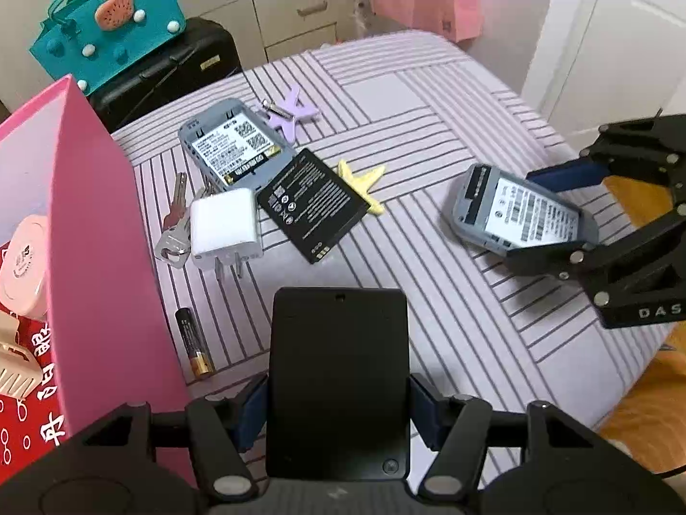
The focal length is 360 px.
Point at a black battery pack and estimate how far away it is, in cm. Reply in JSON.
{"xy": [311, 205], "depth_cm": 21.2}
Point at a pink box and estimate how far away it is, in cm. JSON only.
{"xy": [104, 231], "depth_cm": 15.7}
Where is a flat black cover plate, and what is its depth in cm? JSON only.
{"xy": [338, 347], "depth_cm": 15.3}
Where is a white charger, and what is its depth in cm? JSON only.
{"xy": [222, 227], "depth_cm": 20.3}
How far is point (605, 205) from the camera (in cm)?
22.5
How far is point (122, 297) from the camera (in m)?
0.15
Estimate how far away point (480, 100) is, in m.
0.27
